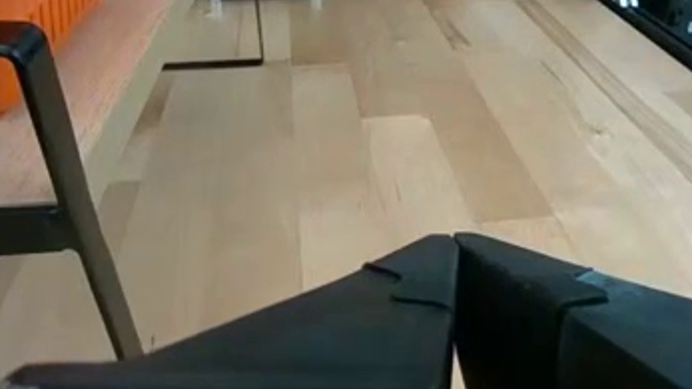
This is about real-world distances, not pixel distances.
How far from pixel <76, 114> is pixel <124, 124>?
Approx. 0.5 inches
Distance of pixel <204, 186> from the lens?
Approx. 15.4 inches
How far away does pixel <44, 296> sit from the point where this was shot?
Approx. 12.5 inches
